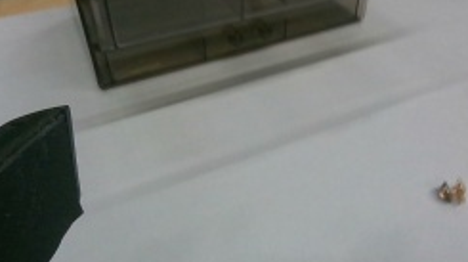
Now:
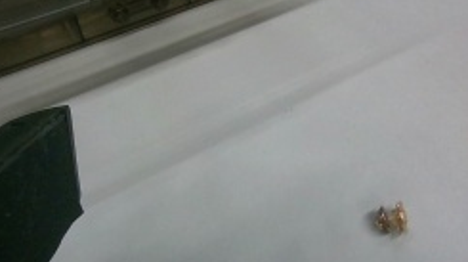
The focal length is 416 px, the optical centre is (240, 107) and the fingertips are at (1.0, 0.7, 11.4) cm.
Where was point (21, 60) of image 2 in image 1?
[161, 68]
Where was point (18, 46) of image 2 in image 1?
[161, 57]
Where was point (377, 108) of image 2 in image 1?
[439, 119]
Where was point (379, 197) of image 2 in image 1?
[443, 177]
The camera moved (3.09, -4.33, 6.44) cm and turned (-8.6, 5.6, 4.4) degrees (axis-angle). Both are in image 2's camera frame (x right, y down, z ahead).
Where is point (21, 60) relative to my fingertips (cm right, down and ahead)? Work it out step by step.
Same point in image 1: (161, 68)
Lens distortion: small
Without the rotation = (161, 68) rotated by (8.6, -5.6, -4.4) degrees = (110, 10)
Shift in x = 110 - 21 = 89 px
Pixels from centre = 110 - 240 = -130 px
Depth = (focal length · move right - pixels from centre · move ahead) / shift = (416 · 3.09 - (-130) · 6.44) / 89 = (1285.44 - (-837.2)) / 89 = 2122.64 / 89 = 23.8 cm
Right of the camera = (x - centre x) · depth / focal length = (21 - 240) · 23.8 / 416 = -12.5 cm
Down from the camera = (y - centre y) · depth / focal length = (60 - 107) · 23.8 / 416 = -2.7 cm
Offset = (right, down, depth) - fingertips = (-12.5, -2.7, 23.8) - (1.0, 0.7, 11.4) = (-13.5, -3.4, 12.4) cm
Is that point where the fingertips would close? no
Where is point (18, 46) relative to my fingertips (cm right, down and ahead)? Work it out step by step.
Same point in image 1: (161, 57)
Lens distortion: small
Without the rotation = (161, 57) rotated by (8.6, -5.6, -4.4) degrees = (109, -2)
Shift in x = 109 - 18 = 91 px
Pixels from centre = 109 - 240 = -131 px
Depth = (focal length · move right - pixels from centre · move ahead) / shift = (416 · 3.09 - (-131) · 6.44) / 91 = (1285.44 - (-843.64)) / 91 = 2129.08 / 91 = 23.4 cm
Right of the camera = (x - centre x) · depth / focal length = (18 - 240) · 23.4 / 416 = -12.5 cm
Down from the camera = (y - centre y) · depth / focal length = (46 - 107) · 23.4 / 416 = -3.4 cm
Offset = (right, down, depth) - fingertips = (-12.5, -3.4, 23.4) - (1.0, 0.7, 11.4) = (-13.5, -4.1, 12.0) cm
Is that point where the fingertips would close? no
